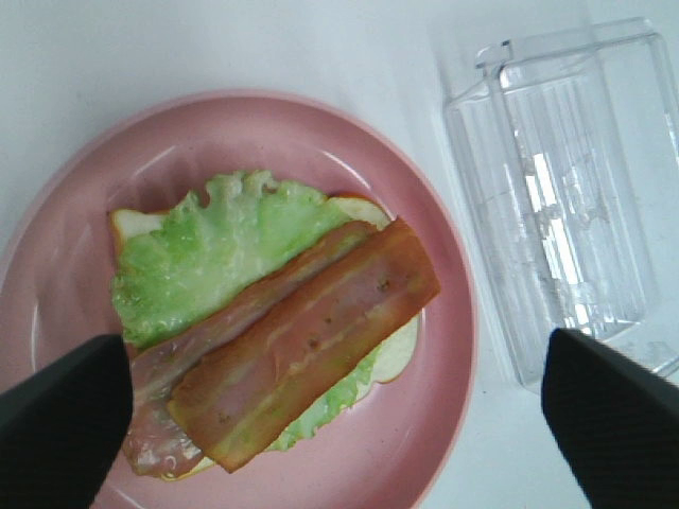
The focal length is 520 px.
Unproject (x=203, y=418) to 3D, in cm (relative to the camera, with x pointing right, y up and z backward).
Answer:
(-5.2, -7.2, -20.4)

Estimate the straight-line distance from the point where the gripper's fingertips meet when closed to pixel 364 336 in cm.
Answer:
11.2

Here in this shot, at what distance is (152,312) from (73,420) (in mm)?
111

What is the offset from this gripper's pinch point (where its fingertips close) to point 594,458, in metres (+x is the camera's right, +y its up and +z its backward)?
(0.050, -0.012, 0.018)

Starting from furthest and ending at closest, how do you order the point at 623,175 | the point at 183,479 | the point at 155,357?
1. the point at 623,175
2. the point at 183,479
3. the point at 155,357

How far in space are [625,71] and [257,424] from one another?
13.28 inches

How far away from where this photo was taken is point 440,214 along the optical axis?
0.256 m

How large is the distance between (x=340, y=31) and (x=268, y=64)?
45 millimetres

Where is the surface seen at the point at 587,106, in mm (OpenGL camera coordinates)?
(165, 83, -350)

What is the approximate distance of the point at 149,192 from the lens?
0.222 meters

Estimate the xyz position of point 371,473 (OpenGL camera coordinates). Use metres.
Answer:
(0.017, -0.118, -0.256)

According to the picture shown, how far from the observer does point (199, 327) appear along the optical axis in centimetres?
20.6

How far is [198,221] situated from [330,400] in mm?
97

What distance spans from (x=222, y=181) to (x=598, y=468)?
169 millimetres

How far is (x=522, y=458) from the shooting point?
0.311m

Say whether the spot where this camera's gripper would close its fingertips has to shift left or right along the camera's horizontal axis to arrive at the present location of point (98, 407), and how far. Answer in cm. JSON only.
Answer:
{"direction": "left", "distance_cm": 4.7}

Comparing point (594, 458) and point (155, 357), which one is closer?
point (594, 458)

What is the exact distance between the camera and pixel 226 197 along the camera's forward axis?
22.0 cm

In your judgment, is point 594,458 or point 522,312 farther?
point 522,312

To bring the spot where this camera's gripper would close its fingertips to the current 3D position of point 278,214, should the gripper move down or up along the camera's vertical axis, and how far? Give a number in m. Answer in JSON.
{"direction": "up", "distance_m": 0.039}

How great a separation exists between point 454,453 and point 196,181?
201mm

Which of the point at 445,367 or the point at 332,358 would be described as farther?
the point at 445,367

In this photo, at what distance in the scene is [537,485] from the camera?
1.028ft

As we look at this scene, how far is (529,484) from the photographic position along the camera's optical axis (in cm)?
31.1

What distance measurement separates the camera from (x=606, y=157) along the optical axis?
1.165 feet

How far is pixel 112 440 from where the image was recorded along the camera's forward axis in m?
0.111

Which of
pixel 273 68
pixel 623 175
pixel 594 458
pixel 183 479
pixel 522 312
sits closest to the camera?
pixel 594 458
